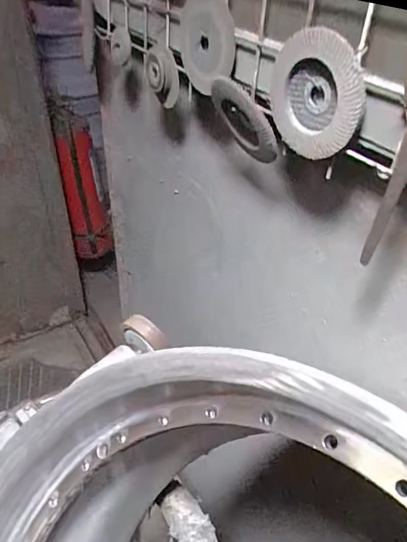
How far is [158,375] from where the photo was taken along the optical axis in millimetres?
332

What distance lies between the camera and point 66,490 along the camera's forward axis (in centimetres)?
41.1

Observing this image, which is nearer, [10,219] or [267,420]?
[267,420]

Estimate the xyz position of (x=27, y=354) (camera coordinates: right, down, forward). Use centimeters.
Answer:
(-69.8, 33.3, 175.2)

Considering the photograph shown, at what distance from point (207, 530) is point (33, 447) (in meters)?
0.266

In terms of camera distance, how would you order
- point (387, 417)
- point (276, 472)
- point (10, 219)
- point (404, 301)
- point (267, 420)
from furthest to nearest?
1. point (10, 219)
2. point (276, 472)
3. point (404, 301)
4. point (267, 420)
5. point (387, 417)

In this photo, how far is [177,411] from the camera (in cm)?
37.4

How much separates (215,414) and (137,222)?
2.038 feet

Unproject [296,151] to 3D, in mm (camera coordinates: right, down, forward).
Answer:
(81, -104, 385)

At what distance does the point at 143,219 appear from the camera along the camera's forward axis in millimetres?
896

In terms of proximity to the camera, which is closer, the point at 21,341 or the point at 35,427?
the point at 35,427

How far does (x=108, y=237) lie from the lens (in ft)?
5.463

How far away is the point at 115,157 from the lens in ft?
2.800

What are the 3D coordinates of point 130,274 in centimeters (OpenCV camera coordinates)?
(-17.5, 0.8, 106.2)

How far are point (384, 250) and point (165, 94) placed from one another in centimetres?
31.7

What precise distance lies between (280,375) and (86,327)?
1.638 meters

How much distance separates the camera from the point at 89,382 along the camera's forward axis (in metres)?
0.365

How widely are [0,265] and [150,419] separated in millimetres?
1435

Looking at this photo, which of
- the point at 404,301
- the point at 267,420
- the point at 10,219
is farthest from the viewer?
the point at 10,219

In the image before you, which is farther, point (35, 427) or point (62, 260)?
point (62, 260)

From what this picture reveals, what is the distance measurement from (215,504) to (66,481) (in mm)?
559

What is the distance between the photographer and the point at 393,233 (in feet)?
1.291

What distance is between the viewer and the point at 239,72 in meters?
0.429
